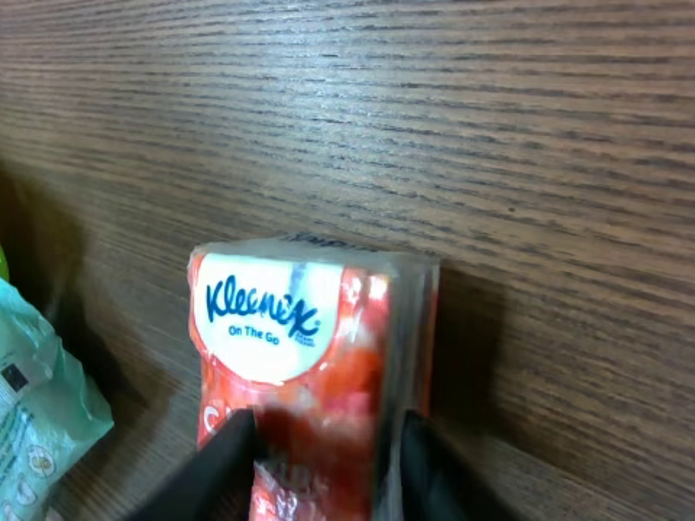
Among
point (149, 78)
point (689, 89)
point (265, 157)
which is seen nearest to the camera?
point (689, 89)

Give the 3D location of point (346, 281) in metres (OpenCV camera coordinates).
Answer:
(0.000, 0.004, 0.080)

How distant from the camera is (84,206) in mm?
173

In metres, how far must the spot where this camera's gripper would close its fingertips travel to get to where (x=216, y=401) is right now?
0.024

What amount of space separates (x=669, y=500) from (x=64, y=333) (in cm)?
20.9

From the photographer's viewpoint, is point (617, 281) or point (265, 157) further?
point (265, 157)

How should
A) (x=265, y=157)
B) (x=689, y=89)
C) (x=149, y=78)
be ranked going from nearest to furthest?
(x=689, y=89) → (x=265, y=157) → (x=149, y=78)

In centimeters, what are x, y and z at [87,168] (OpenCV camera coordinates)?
(-9.7, -3.4, 17.0)

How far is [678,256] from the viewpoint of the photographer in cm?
8.1

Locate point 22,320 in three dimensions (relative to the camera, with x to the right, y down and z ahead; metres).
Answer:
(-0.122, 0.023, 0.170)

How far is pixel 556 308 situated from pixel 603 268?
0.011 metres

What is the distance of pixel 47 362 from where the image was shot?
16.2cm

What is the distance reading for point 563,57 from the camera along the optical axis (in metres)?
0.085

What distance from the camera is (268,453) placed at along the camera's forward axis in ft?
0.295

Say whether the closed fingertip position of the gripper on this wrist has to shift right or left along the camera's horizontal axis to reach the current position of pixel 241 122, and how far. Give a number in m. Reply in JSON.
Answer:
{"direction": "left", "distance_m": 0.025}

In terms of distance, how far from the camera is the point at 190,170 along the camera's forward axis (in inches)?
5.52

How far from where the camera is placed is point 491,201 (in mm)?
95

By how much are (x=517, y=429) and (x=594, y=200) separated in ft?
0.158

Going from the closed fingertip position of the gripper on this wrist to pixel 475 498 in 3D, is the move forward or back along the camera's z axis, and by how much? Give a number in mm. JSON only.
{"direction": "back", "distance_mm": 34}

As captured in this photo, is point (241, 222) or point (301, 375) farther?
point (241, 222)

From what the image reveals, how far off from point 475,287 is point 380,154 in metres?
0.036

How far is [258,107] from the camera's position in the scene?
4.86 inches

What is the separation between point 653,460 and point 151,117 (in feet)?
0.510

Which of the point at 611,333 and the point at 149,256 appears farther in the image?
the point at 149,256

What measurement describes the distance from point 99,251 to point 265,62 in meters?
0.101

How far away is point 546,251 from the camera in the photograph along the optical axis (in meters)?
0.091

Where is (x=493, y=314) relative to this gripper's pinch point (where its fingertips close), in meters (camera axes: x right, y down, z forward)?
(0.034, -0.023, 0.003)
